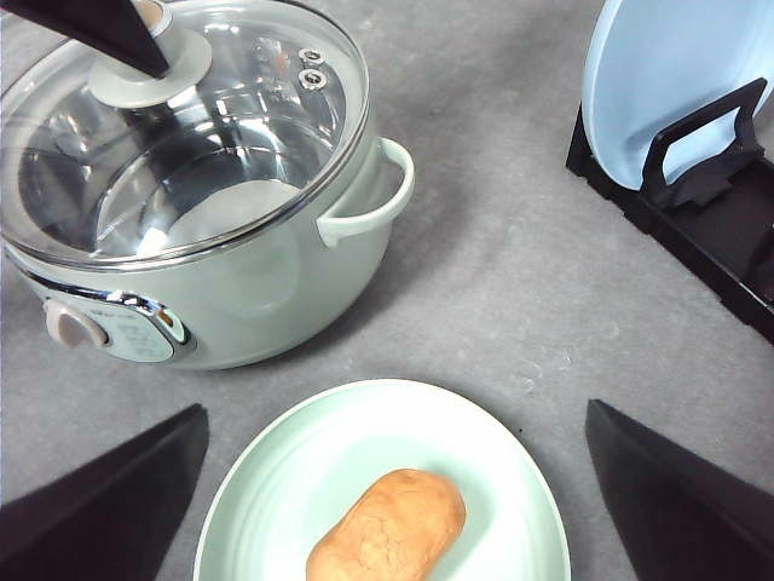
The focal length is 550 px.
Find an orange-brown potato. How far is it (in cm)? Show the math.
Pixel: (387, 525)
Edges: (336, 524), (463, 524)
Size in the image = 463 - 336 = 127 px
Physical size ≈ 6.6 cm
Distance = focal length · physical size / size in the image = 550 · 6.6 / 127 = 28.6 cm
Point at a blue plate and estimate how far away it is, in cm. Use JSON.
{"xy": [665, 85], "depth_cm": 40.4}
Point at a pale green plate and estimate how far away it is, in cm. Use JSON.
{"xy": [302, 459], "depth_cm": 33.9}
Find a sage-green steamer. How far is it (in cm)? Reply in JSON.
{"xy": [266, 291], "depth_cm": 31.2}
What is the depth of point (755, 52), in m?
0.413
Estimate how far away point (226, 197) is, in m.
0.442
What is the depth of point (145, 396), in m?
0.384
